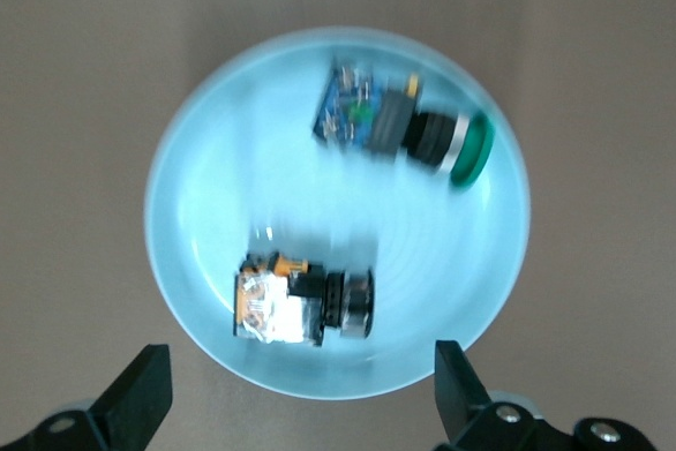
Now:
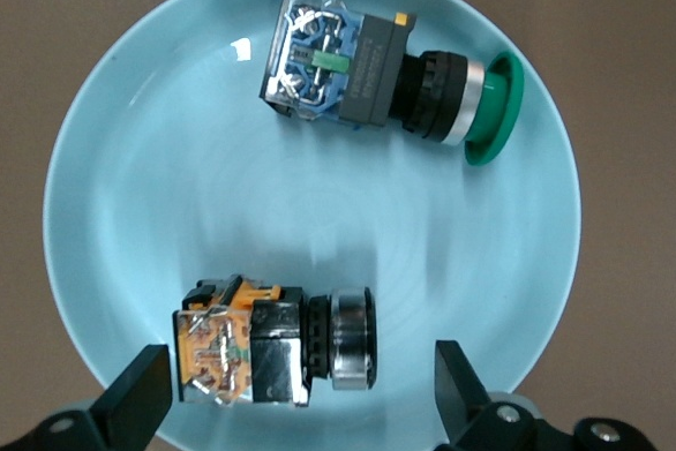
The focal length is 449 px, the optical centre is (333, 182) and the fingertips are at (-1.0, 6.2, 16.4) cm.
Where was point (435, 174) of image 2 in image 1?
[426, 193]
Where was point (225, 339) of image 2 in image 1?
[267, 296]
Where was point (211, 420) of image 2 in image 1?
[251, 352]
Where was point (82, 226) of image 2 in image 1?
[169, 210]
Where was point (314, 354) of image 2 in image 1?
[329, 311]
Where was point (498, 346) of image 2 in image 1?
[461, 314]
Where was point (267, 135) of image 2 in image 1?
[308, 154]
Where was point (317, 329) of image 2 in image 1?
[333, 294]
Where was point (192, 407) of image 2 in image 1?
[236, 342]
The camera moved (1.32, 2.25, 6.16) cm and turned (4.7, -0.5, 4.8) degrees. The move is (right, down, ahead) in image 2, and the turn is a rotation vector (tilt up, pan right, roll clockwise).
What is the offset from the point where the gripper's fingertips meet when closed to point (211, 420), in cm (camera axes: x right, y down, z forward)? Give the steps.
Same point in image 1: (251, 352)
Lens distortion: small
With the camera's turn undone = (251, 352) rotated by (-4.7, 0.5, -4.8) degrees = (269, 402)
Disparity in x = 269 - 211 = 58 px
Pixels from centre = 269 - 333 = -64 px
Depth = (focal length * move right - pixels from centre * move ahead) / disparity = (449 * 1.32 - (-64) * 6.16) / 58 = (592.68 - (-394.24)) / 58 = 986.92 / 58 = 17.0 cm
Right of the camera = (x - centre x) * depth / focal length = (211 - 333) * 17.0 / 449 = -4.6 cm
Down from the camera = (y - centre y) * depth / focal length = (420 - 182) * 17.0 / 449 = 9.0 cm
Offset = (right, down, depth) - fingertips = (-4.6, 9.0, 17.0) - (-1.0, 6.2, 16.4) = (-3.6, 2.8, 0.6) cm
Between the fingers? no
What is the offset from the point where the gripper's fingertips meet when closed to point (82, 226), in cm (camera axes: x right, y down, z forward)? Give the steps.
Same point in image 1: (169, 210)
Lens distortion: small
With the camera's turn undone = (169, 210) rotated by (-4.7, 0.5, -4.8) degrees = (176, 261)
Disparity in x = 176 - 82 = 94 px
Pixels from centre = 176 - 333 = -157 px
Depth = (focal length * move right - pixels from centre * move ahead) / disparity = (449 * 1.32 - (-157) * 6.16) / 94 = (592.68 - (-967.12)) / 94 = 1559.8 / 94 = 16.6 cm
Right of the camera = (x - centre x) * depth / focal length = (82 - 333) * 16.6 / 449 = -9.3 cm
Down from the camera = (y - centre y) * depth / focal length = (226 - 182) * 16.6 / 449 = 1.6 cm
Offset = (right, down, depth) - fingertips = (-9.3, 1.6, 16.6) - (-1.0, 6.2, 16.4) = (-8.3, -4.6, 0.2) cm
Between the fingers? no
